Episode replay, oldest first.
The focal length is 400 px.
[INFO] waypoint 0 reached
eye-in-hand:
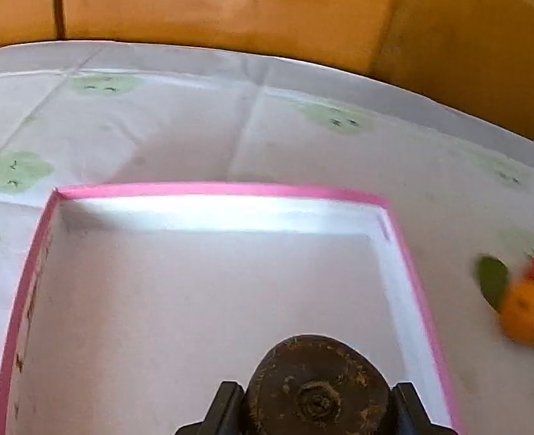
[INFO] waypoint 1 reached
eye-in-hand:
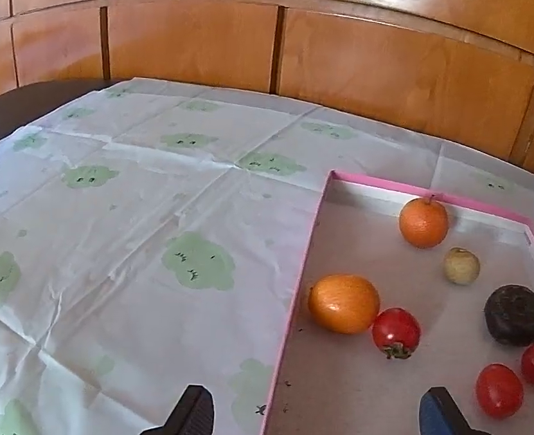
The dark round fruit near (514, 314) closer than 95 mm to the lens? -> No.
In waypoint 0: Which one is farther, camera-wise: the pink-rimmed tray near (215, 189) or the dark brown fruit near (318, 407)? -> The pink-rimmed tray.
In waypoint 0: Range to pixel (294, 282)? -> 206 mm.
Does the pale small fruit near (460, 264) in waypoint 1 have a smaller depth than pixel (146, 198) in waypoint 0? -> No.
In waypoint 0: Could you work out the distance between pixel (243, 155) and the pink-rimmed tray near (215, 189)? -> 73 mm.
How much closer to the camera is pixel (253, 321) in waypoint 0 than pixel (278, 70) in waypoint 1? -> 415 mm.
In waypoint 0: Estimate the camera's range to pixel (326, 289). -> 206 mm.
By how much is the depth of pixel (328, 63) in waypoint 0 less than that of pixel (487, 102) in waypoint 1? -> 66 mm.
